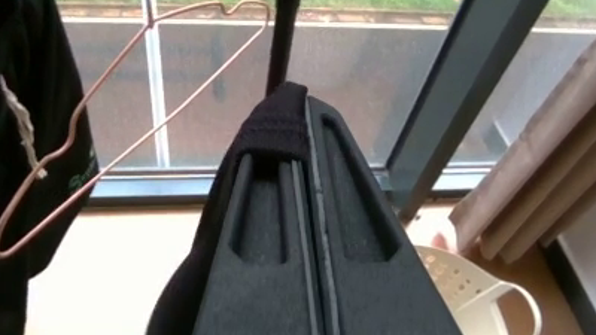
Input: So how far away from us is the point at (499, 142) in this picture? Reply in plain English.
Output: About 1.43m from the camera.
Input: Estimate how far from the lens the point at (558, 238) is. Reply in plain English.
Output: Its depth is about 1.45m.
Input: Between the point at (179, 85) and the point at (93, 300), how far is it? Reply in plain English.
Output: ~0.60m
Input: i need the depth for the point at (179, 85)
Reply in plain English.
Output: Looks like 1.24m.
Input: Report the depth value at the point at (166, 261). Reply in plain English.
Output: I'd estimate 1.34m.
